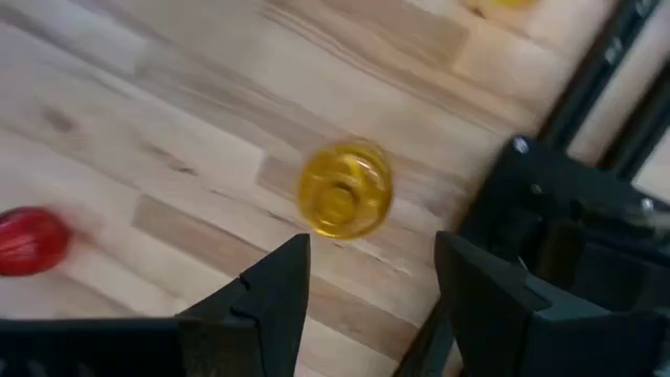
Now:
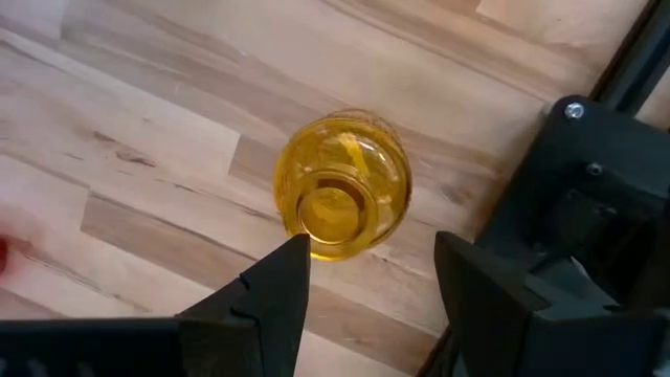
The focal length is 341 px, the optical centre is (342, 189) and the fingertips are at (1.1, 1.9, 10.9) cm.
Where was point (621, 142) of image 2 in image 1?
[556, 170]
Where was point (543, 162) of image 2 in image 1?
[499, 184]
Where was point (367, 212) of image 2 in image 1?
[361, 204]
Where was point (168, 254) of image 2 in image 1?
[200, 248]
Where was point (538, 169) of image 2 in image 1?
[495, 189]
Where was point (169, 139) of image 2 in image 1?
[211, 154]
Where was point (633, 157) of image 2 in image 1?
[565, 183]
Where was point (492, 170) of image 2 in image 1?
[462, 188]
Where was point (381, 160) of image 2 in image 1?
[372, 175]
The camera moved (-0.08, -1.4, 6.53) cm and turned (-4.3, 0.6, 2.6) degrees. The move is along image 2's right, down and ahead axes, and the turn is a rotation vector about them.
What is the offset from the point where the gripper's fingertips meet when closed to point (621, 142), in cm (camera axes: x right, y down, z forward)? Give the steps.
In image 1: (556, 170)
Lens distortion: small
Without the rotation = (556, 170) rotated by (4.3, -0.6, -2.6) degrees = (551, 135)
Shift in x = 551 - 621 = -70 px
Pixels from centre = 551 - 342 = 209 px
Depth = (focal length * move right - pixels from centre * move ahead) / shift = (341 * (-0.08) - 209 * 6.53) / (-70) = (-27.28 - 1364.77) / (-70) = -1392.05 / (-70) = 19.9 cm
Right of the camera ≈ 16.5 cm
Down from the camera ≈ -2.8 cm
Offset = (right, down, depth) - fingertips = (16.5, -2.8, 19.9) - (1.1, 1.9, 10.9) = (15.4, -4.7, 9.0) cm
Between the fingers? no
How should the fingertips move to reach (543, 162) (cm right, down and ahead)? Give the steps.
In image 1: (499, 184)
Lens distortion: small
Without the rotation = (499, 184) rotated by (4.3, -0.6, -2.6) degrees = (494, 151)
Shift in x = 494 - 543 = -49 px
Pixels from centre = 494 - 342 = 152 px
Depth = (focal length * move right - pixels from centre * move ahead) / shift = (341 * (-0.08) - 152 * 6.53) / (-49) = (-27.28 - 992.56) / (-49) = -1019.84 / (-49) = 20.8 cm
Right of the camera = (x - centre x) * depth / focal length = (543 - 342) * 20.8 / 341 = 12.3 cm
Down from the camera = (y - centre y) * depth / focal length = (162 - 189) * 20.8 / 341 = -1.6 cm
Offset = (right, down, depth) - fingertips = (12.3, -1.6, 20.8) - (1.1, 1.9, 10.9) = (11.2, -3.5, 9.9) cm
Between the fingers? no
